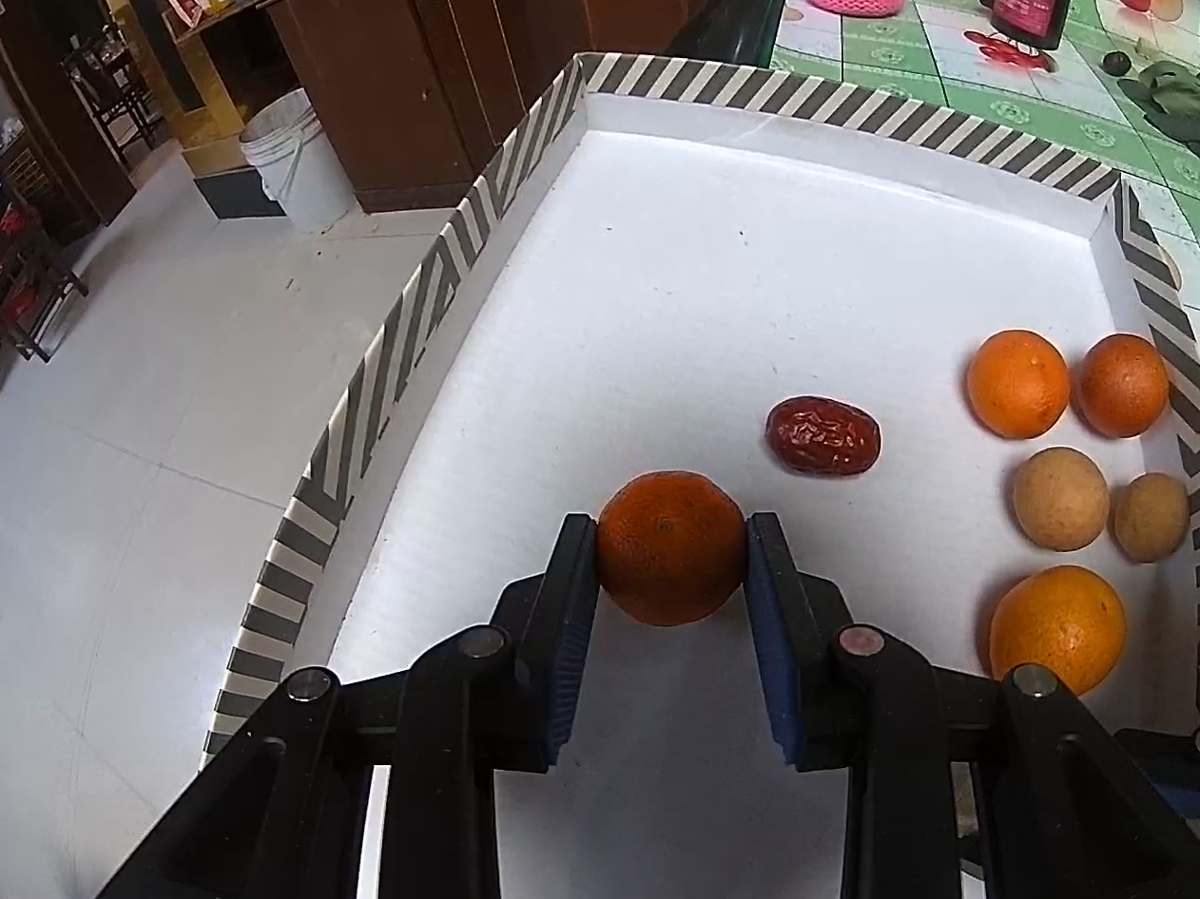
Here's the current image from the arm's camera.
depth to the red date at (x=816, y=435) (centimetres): 14
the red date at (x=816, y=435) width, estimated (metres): 0.02
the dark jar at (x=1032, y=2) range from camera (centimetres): 29
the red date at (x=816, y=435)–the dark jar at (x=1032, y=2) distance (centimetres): 38
